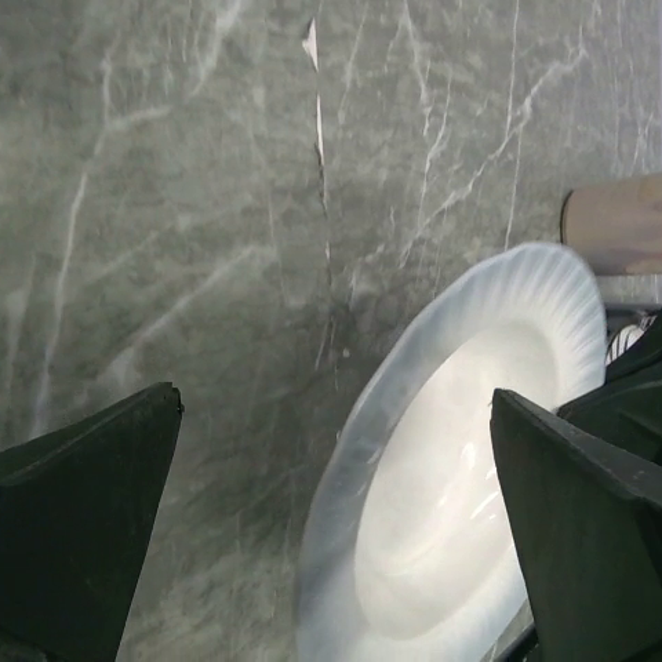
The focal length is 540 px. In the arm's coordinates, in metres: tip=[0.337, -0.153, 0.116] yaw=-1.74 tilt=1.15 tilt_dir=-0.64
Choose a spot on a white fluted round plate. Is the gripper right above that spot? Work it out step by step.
White fluted round plate: pixel (410, 575)
Spot straight below the gripper: (333, 398)
Error right in the image ≈ 0.066 m
Error up in the image ≈ -0.072 m
Image right, in the arm's axes = (cos(yaw), sin(yaw)) = (cos(-1.74), sin(-1.74)) = (-0.168, -0.986)
Image up, in the arm's axes = (-sin(yaw), cos(yaw)) = (0.986, -0.168)
Move = error right × image right + error up × image up = 0.066 × (-0.168, -0.986) + (-0.072) × (0.986, -0.168) = (-0.082, -0.053) m
Target = tip + move = (0.337, -0.153) + (-0.082, -0.053) = (0.255, -0.206) m
Distance to move = √((-0.082)² + (-0.053)²) = 0.098 m
Lined up (within 0.02 m)? 0.098 ≥ 0.02, so no
